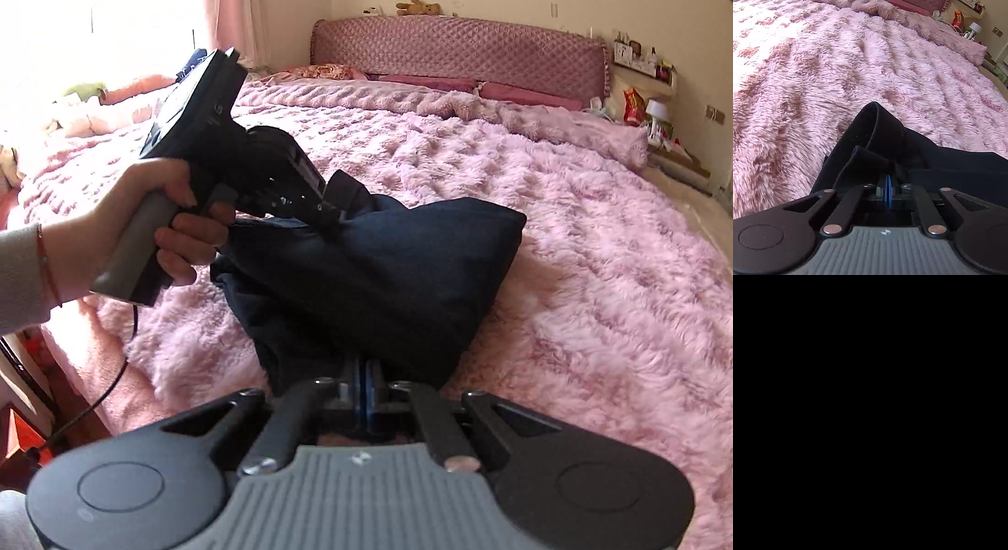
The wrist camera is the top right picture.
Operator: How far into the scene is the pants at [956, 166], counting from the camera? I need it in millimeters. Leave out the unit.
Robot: 176
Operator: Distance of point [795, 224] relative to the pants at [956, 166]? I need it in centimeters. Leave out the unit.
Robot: 16.8
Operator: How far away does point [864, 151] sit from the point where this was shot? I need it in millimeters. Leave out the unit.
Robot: 131
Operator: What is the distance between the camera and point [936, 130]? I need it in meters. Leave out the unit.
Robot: 0.232
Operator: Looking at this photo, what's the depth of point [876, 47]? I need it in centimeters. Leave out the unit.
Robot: 34.6
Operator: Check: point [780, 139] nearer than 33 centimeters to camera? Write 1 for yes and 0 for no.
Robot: 1
